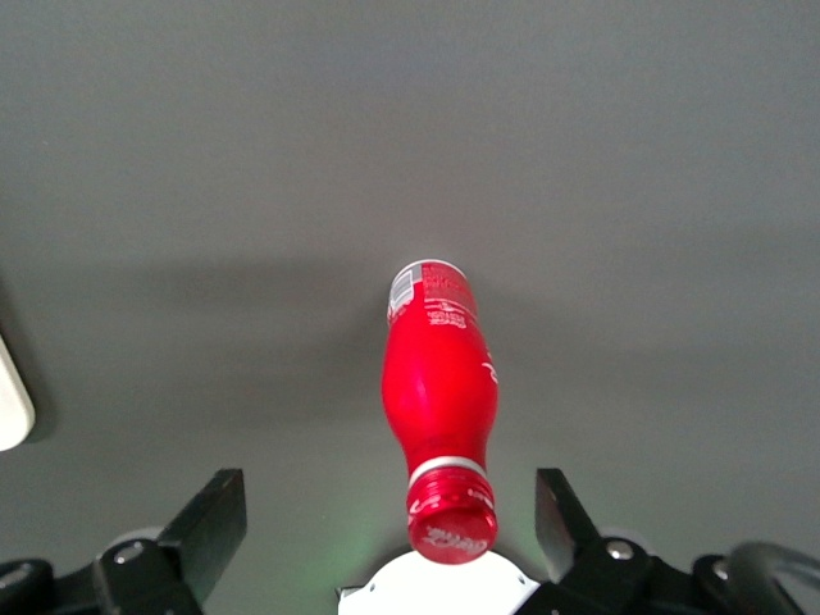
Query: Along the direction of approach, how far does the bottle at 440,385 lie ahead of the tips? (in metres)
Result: Looks like 0.030 metres.
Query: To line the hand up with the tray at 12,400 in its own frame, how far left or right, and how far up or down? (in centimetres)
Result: Go 26.9 centimetres to the left and 3.3 centimetres down.
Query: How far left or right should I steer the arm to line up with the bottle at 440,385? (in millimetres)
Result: From here, 18 millimetres to the right.
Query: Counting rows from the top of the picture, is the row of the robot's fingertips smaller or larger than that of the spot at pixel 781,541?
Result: The row number is smaller for the robot's fingertips.
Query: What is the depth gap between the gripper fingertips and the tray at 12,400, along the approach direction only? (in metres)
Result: Around 0.177 metres forward.
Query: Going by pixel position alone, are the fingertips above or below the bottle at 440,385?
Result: The fingertips appear below the bottle at 440,385 in the picture.
